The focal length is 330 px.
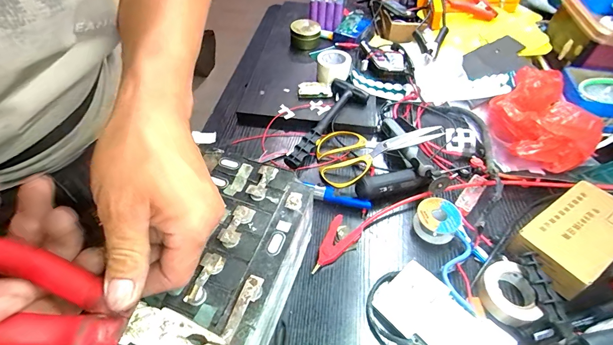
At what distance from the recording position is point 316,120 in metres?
0.562

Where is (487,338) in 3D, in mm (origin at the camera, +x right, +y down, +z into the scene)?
(174, 159, 315)

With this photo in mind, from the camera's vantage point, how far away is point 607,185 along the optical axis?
17.72 inches

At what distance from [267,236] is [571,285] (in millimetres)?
336

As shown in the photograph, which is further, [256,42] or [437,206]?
[256,42]

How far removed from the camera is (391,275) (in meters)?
0.387

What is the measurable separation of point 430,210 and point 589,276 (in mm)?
171

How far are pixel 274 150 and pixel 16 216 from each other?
1.171ft

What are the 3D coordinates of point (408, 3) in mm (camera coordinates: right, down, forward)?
(252, -416, 810)

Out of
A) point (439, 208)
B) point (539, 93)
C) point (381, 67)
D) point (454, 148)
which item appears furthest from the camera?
point (381, 67)

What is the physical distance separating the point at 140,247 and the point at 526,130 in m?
0.517

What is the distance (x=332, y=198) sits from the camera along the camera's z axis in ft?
1.467

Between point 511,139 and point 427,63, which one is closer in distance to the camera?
point 511,139

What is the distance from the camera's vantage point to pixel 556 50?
62.6 cm

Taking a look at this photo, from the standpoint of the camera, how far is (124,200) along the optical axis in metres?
0.201

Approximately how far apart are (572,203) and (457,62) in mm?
324

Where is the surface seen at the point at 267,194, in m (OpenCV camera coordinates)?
(-0.041, 0.022, 0.342)

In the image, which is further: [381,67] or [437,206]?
[381,67]

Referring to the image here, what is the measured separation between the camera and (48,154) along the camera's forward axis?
0.366 meters

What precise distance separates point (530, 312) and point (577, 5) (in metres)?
0.557

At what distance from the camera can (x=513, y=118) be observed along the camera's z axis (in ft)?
1.587

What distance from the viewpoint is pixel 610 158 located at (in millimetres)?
528

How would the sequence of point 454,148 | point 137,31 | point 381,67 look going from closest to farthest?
1. point 137,31
2. point 454,148
3. point 381,67
